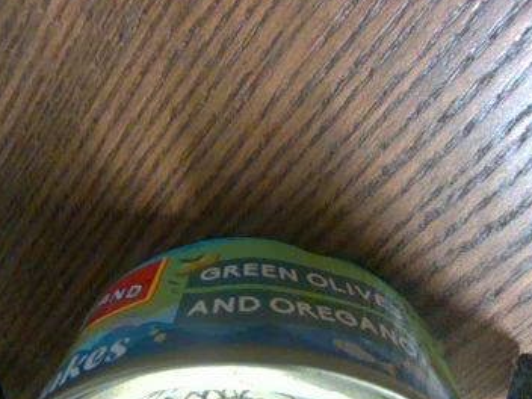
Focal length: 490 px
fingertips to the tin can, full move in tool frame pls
Move 0.0 cm to the left, 2.9 cm up and 2.7 cm back.
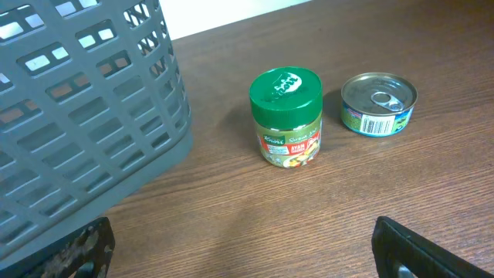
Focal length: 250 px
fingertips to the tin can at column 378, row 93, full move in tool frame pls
Move 14.6 cm to the right, 0.2 cm up and 19.9 cm forward.
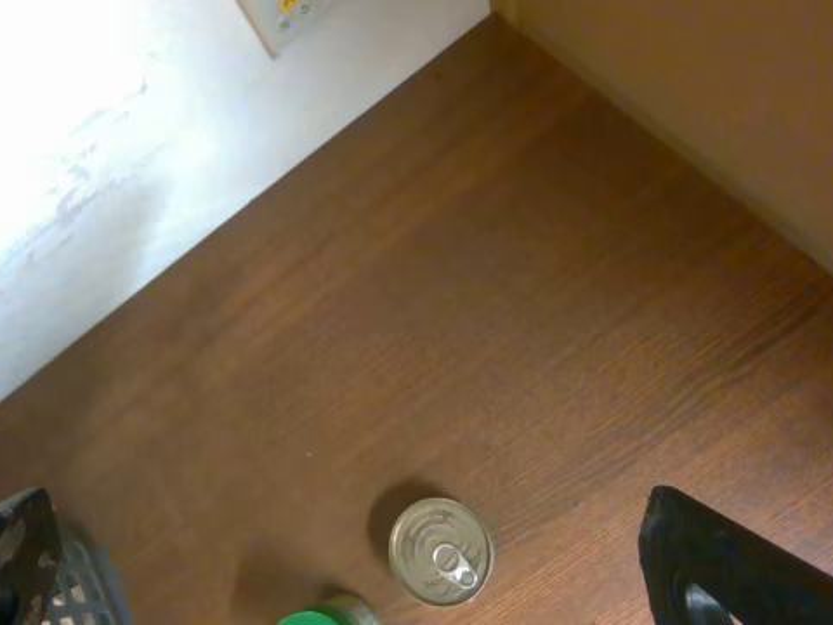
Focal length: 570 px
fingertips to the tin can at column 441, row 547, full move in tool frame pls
Move 6.2 cm to the right, 25.8 cm down and 23.1 cm forward.
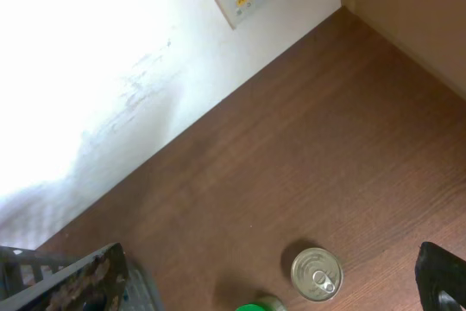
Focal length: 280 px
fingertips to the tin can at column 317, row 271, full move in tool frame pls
Move 6.3 cm to the right, 25.7 cm down and 23.2 cm forward.
